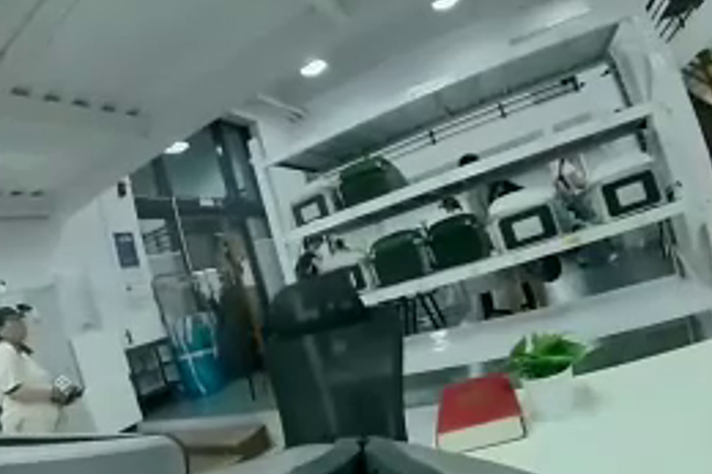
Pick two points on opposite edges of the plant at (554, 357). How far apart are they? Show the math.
Actual size ≈ 13.5 cm
Endpoints: (510, 357), (579, 357)
Apparent size = 579 − 510 = 69 px
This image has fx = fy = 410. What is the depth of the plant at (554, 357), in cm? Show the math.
Distance from the camera = focal length × actual size / apparent size = 410 × 13.5 / 69 = 80.2 cm
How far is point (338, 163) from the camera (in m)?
2.633
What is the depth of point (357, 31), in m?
2.669
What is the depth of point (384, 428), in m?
1.145
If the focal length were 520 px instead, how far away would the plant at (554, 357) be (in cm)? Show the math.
Distance from the camera = focal length × actual size / apparent size = 520 × 13.5 / 69 = 101.7 cm
